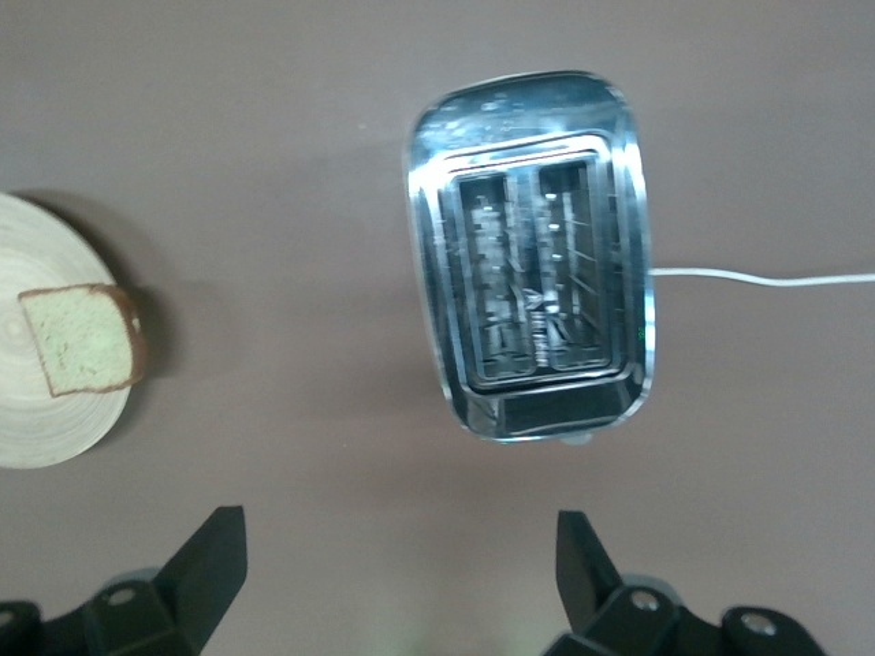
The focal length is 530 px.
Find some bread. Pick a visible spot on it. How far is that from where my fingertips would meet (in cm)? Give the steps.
Where the fingertips would meet: at (406, 522), depth ≈ 16.4 cm
Bread: at (89, 340), depth ≈ 52.7 cm
Forward = object depth − fingertip depth = 52.7 − 16.4 = 36.3 cm
Right of the fingertips ≈ -34.3 cm
Down from the fingertips ≈ -4.9 cm
Distance = √(forward² + right² + down²) = √(36.3² + (-34.3)² + (-4.9)²) = 50.2 cm
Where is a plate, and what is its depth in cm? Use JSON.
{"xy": [44, 253], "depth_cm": 54.3}
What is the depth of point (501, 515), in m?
0.61
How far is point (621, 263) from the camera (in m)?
0.36
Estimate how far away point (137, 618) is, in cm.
10.0
